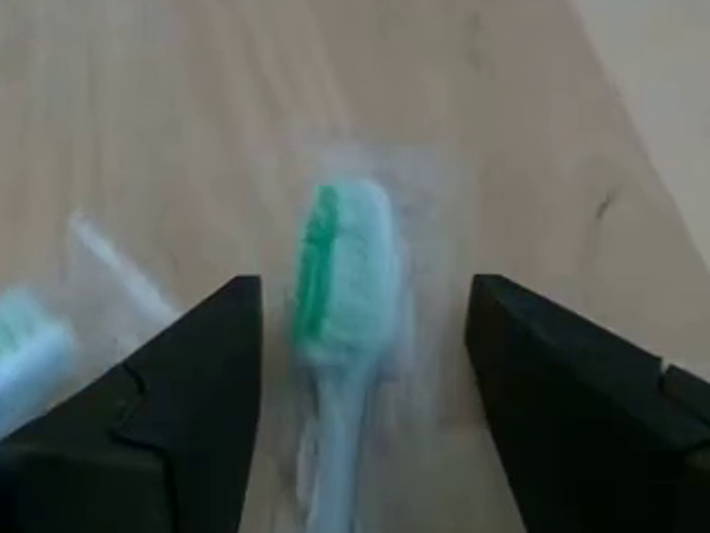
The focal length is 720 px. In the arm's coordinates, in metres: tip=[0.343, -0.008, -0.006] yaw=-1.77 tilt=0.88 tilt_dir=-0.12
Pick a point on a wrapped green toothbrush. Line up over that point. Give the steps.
Wrapped green toothbrush: pixel (335, 310)
Spot straight below the gripper: (365, 302)
Error right in the image ≈ -0.005 m
Error up in the image ≈ -0.003 m
Image right, in the arm's axes = (cos(yaw), sin(yaw)) = (cos(-1.77), sin(-1.77)) = (-0.198, -0.980)
Image up, in the arm's axes = (-sin(yaw), cos(yaw)) = (0.980, -0.198)
Move = error right * image right + error up * image up = -0.005 * (-0.198, -0.980) + (-0.003) * (0.980, -0.198) = (-0.002, 0.005) m
Goal = tip + move = (0.343, -0.008) + (-0.002, 0.005) = (0.341, -0.003) m
Distance to move = sqrt((-0.002)^2 + 0.005^2) = 0.005 m
Lined up to begin with (within 0.02 m)? 0.005 < 0.02, so yes
